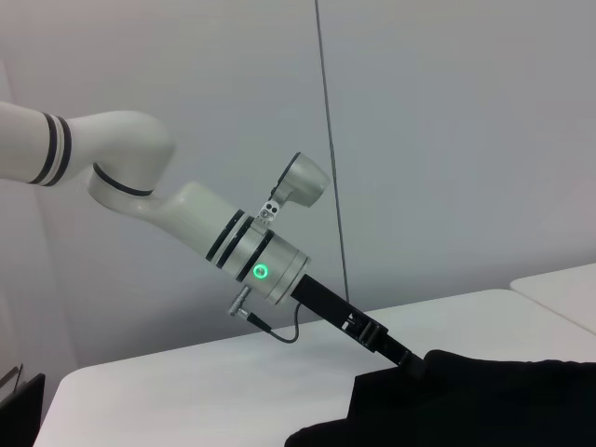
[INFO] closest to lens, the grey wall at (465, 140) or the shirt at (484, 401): The shirt
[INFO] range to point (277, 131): 0.780 m
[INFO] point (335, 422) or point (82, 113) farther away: Point (82, 113)
